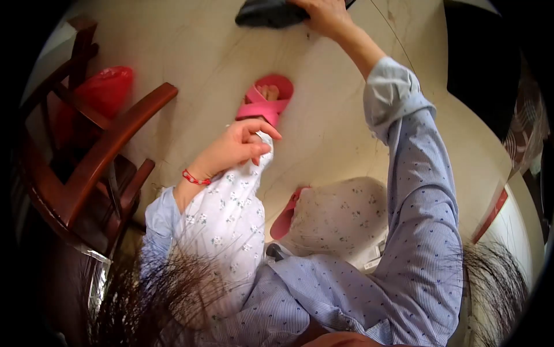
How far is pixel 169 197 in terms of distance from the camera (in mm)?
251

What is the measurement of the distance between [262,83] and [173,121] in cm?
31.2

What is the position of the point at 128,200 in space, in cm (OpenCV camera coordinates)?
(-50.2, 6.5, 42.4)

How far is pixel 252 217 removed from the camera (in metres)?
0.28

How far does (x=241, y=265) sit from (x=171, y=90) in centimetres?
41.4

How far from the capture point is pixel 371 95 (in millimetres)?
198

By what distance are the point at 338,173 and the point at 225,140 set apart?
1.488 feet

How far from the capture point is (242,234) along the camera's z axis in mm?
244

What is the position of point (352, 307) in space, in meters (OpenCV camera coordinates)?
(0.083, 0.145, 0.155)

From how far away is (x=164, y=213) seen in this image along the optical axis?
0.769 ft

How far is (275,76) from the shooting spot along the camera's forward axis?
0.35 metres

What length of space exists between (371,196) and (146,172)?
0.71 m

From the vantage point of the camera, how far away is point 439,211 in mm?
128

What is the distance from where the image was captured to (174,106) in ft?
1.36

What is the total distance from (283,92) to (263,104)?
53mm

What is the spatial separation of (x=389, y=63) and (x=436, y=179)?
0.17m

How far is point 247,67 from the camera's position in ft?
1.13

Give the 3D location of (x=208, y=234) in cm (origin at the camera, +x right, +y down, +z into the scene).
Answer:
(-8.8, 6.5, 19.9)
